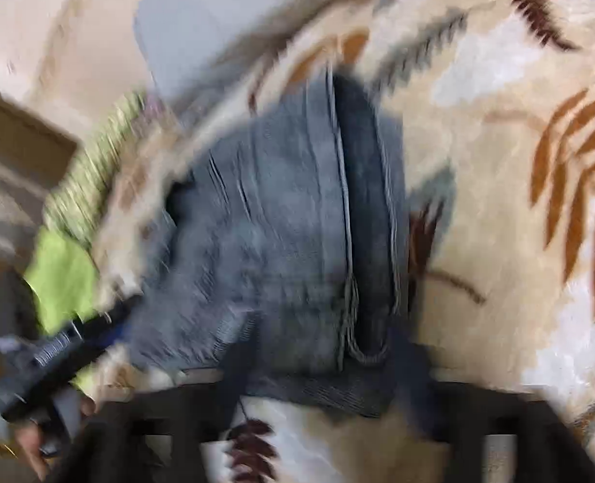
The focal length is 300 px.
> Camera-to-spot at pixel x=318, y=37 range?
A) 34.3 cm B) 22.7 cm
A) 34.3 cm
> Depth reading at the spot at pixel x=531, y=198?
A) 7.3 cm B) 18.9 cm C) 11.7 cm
C) 11.7 cm
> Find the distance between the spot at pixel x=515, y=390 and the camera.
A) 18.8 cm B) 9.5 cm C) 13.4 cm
B) 9.5 cm
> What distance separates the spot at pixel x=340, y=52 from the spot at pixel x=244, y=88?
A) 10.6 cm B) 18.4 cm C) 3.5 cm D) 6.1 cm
B) 18.4 cm
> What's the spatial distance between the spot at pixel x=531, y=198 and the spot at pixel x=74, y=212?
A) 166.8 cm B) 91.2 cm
B) 91.2 cm
